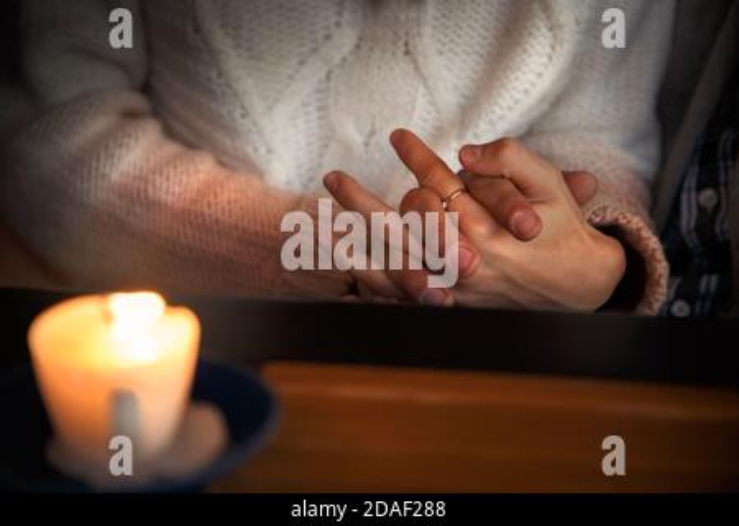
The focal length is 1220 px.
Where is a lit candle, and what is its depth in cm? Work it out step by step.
Location: (115, 372)
Edges: (69, 454), (156, 295)
Span in the image = √((156 - 69)² + (454 - 295)²) = 181 px
Actual span ≈ 7.8 cm
Depth = focal length × actual span / span in the image = 1220 × 7.8 / 181 = 52.6 cm
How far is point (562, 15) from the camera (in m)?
0.737
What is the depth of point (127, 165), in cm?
76.9
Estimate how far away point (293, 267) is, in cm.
76.4
